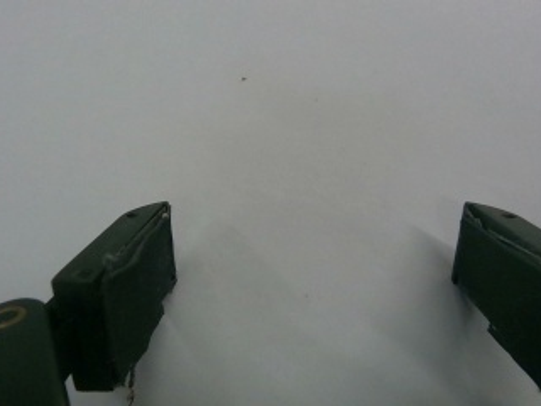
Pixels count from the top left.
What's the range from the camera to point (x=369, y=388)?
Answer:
about 9.1cm
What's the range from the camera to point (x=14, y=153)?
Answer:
about 12.6cm
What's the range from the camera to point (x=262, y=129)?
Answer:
about 12.9cm
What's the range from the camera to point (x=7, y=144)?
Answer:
about 12.8cm
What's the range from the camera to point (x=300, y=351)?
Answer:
about 9.5cm
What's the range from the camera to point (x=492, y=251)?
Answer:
about 7.5cm
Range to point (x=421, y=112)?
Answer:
about 13.2cm
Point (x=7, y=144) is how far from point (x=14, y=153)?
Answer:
about 0.5cm
